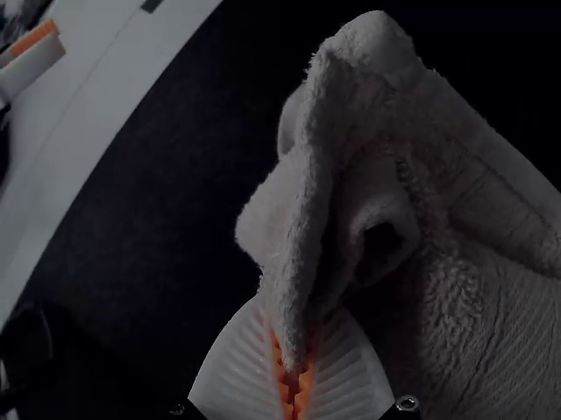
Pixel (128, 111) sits 41.5 centimetres from the camera.
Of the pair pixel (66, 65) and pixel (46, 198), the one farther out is pixel (66, 65).
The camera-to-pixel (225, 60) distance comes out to 34.4 centimetres.
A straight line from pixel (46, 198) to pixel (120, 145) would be 15.5 centimetres long.
